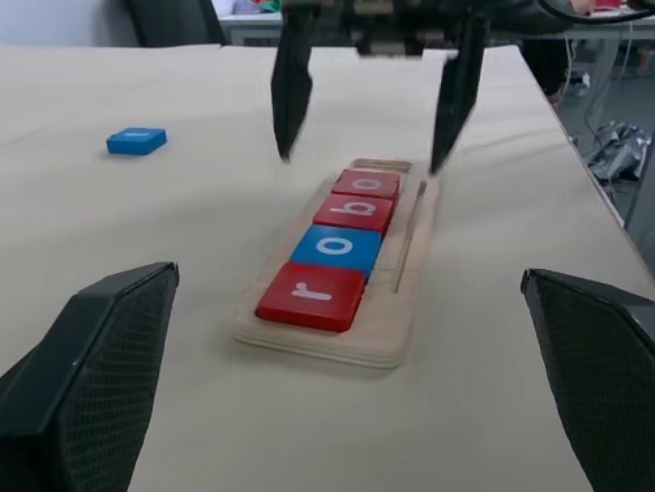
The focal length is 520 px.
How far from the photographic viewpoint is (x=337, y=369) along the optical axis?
0.511 ft

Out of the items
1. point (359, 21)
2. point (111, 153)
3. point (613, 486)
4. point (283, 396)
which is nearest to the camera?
point (613, 486)

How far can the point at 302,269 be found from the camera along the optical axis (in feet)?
0.594

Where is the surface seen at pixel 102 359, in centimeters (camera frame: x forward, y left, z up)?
(6.6, 2.9, -1.5)

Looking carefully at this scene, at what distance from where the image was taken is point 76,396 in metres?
0.060

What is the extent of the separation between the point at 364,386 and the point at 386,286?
0.041 meters

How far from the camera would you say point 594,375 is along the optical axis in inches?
3.02

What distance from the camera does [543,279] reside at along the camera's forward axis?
98 mm

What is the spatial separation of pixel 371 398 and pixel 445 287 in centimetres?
6.7

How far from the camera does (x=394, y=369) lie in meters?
0.156

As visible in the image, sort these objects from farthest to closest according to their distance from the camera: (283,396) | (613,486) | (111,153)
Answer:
(111,153), (283,396), (613,486)

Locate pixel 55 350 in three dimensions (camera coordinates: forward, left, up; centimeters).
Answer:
(6.4, 3.4, -1.3)

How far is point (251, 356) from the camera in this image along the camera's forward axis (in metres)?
0.161

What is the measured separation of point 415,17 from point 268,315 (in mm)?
142

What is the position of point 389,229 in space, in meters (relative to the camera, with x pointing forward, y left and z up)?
(0.218, -0.026, 0.007)

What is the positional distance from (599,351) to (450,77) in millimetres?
169

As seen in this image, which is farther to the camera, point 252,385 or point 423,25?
point 423,25

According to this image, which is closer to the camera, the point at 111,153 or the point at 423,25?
the point at 423,25

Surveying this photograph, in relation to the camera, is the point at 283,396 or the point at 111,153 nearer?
the point at 283,396

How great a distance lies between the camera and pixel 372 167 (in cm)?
26.1

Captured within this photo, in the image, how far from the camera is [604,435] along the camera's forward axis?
0.245ft

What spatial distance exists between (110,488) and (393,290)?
0.401ft

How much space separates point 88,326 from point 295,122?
196 mm
